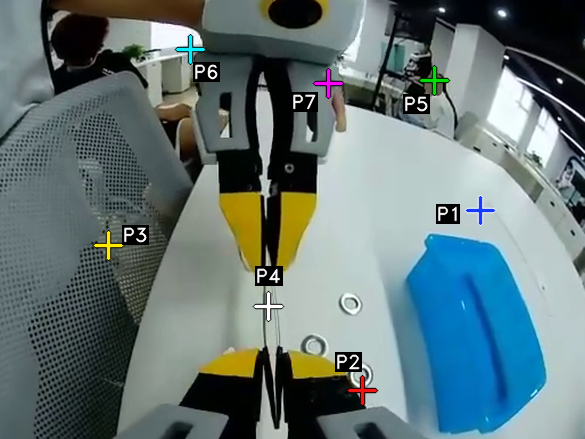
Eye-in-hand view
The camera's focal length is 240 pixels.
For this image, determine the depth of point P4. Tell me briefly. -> 169 mm, roughly.
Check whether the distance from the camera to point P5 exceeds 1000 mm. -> Yes.
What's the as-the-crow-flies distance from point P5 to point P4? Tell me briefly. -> About 2479 mm, straight-line.
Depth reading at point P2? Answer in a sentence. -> Point P2 sits about 130 mm away.
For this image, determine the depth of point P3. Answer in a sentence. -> It's about 165 mm away.
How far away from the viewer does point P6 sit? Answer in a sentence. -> I'd say 3112 mm.
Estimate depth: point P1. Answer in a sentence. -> The depth is 373 mm.
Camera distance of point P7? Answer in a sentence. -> I'd estimate 128 mm.
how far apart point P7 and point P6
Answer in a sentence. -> It comes to 4506 mm.
